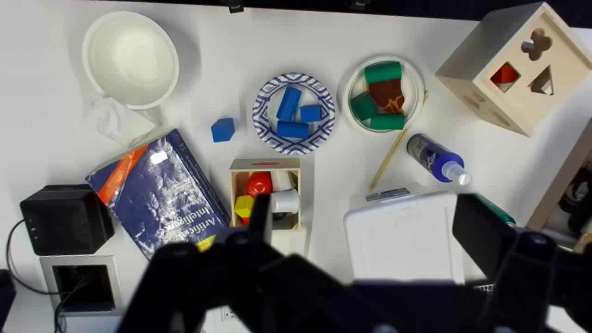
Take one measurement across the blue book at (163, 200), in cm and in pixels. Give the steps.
Real span ≈ 18.9 cm
Edge pixels: (122, 226), (204, 176)
Span in the image = √((204 − 122)² + (226 − 176)²) = 96 px
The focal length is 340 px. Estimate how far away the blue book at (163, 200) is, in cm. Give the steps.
Depth = focal length × real span / span in the image = 340 × 18.9 / 96 = 66.9 cm
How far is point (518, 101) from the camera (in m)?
0.539
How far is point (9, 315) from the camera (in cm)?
79.7
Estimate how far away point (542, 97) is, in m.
0.537
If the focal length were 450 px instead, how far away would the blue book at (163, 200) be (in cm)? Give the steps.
Depth = focal length × real span / span in the image = 450 × 18.9 / 96 = 88.6 cm
